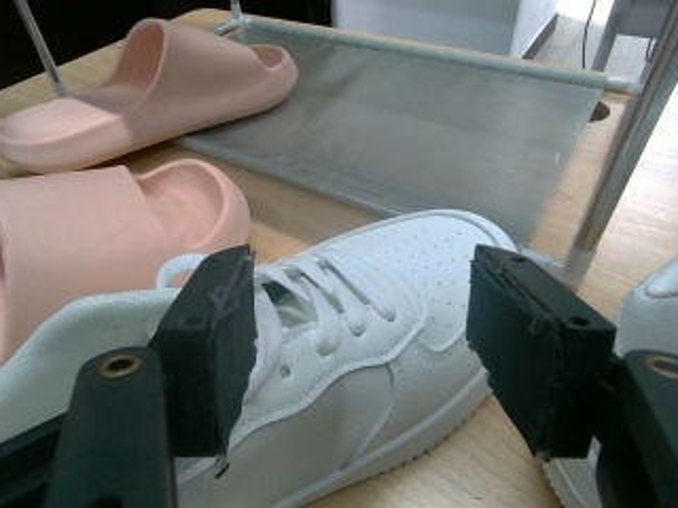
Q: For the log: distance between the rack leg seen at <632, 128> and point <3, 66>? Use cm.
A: About 126 cm
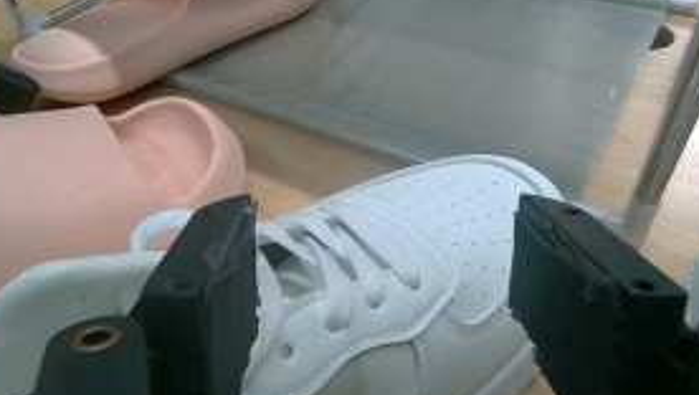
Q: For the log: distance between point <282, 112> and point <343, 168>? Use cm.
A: About 6 cm
